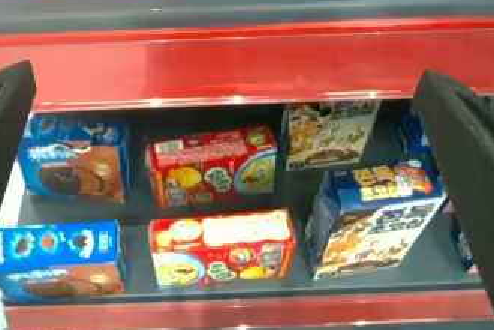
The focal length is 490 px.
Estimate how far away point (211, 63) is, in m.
0.243
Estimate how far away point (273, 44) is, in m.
0.239
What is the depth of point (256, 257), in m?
0.531
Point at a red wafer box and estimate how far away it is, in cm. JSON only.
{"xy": [220, 248], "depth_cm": 51.0}
